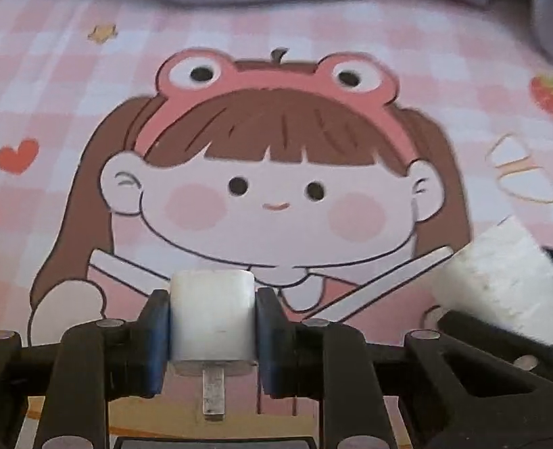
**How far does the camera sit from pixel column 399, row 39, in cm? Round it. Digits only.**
31

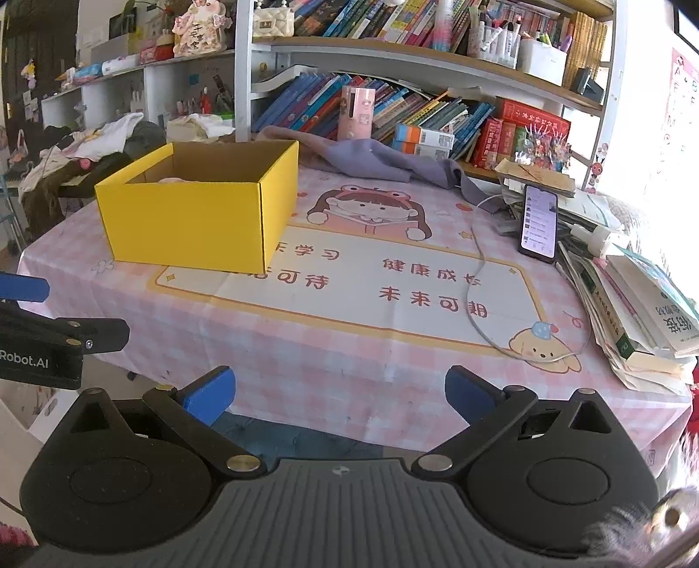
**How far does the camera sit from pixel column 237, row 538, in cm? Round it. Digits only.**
4

